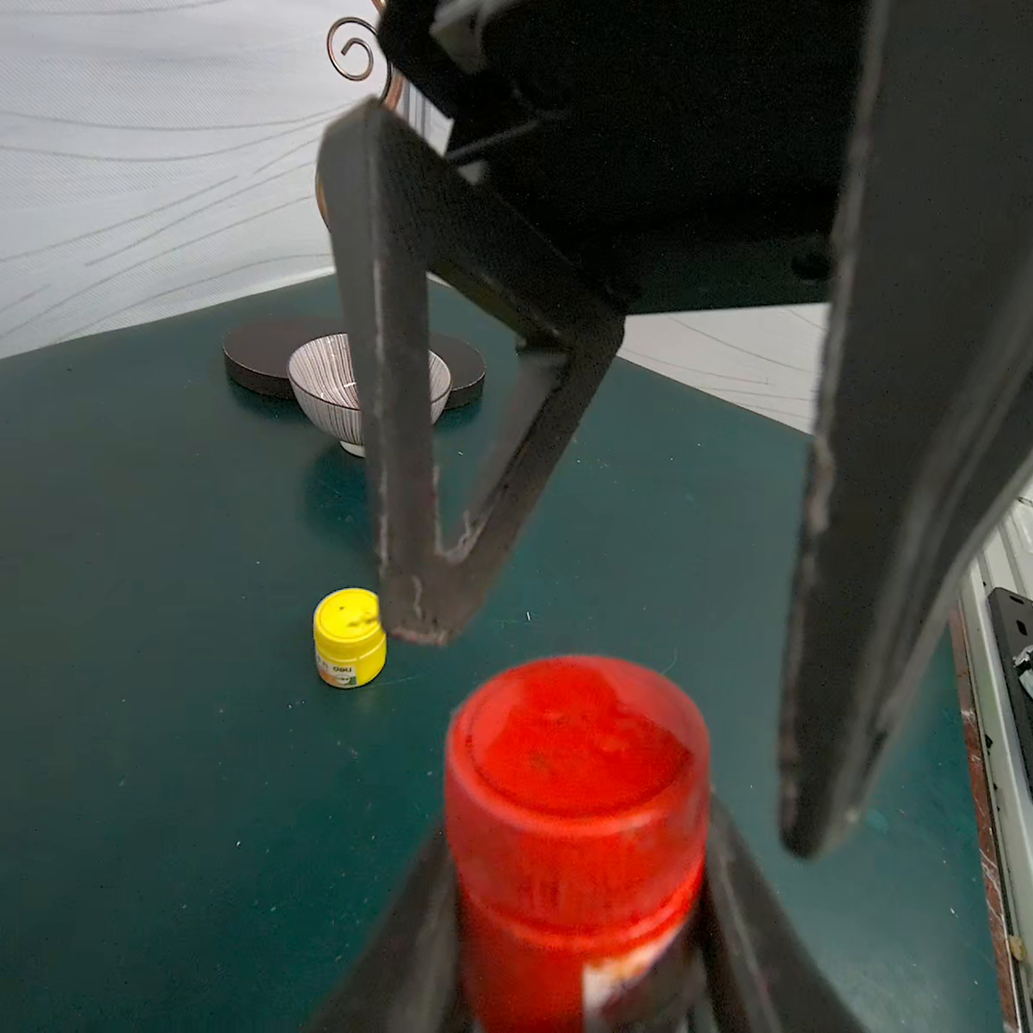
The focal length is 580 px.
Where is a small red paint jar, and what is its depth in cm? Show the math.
Location: (578, 740)
Edge pixels: (448, 844), (705, 844)
Size in the image = 705 - 448 = 257 px
Actual size ≈ 3.1 cm
Depth = focal length × actual size / size in the image = 580 × 3.1 / 257 = 7.0 cm
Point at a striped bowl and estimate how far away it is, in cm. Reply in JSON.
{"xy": [320, 363], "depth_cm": 42.9}
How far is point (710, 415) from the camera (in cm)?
61.3
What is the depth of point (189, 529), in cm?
34.4
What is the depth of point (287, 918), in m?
0.21
